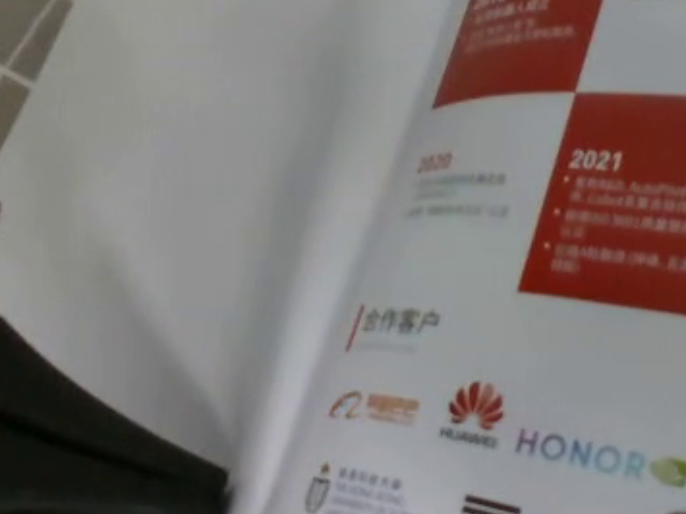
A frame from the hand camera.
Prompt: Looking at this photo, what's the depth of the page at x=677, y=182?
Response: 22.6cm from the camera.

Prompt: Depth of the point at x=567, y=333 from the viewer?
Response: Somewhere near 22.6cm.

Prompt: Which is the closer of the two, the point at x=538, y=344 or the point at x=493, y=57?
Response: It's the point at x=538, y=344.

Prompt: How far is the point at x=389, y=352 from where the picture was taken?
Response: Roughly 25.4cm.

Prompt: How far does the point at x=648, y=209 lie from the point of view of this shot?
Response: Roughly 22.7cm.

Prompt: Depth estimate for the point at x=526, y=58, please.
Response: It's roughly 26.5cm from the lens.

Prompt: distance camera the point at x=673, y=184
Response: I'd estimate 22.6cm.

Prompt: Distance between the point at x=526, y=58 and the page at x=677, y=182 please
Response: I get 5.5cm.

